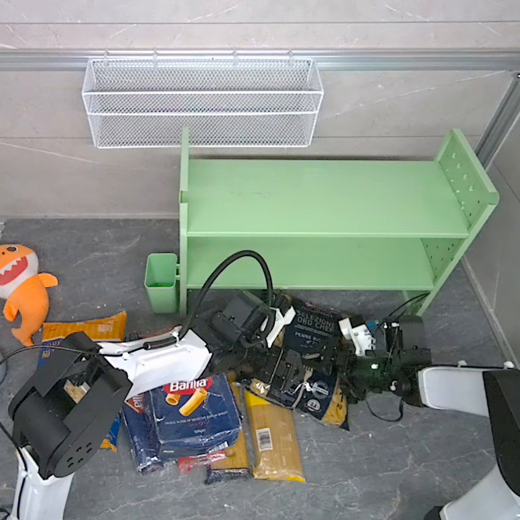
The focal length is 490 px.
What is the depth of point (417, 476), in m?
0.844
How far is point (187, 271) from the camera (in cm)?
91.6
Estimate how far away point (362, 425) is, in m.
0.898
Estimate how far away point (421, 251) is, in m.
1.005
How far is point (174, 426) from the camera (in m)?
0.797
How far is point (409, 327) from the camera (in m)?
0.778
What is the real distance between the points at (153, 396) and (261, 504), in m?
0.255
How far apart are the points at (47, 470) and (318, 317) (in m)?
0.607
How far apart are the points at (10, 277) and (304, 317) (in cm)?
60.4
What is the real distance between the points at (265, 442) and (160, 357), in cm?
35.9
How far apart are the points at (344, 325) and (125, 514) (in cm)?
51.1
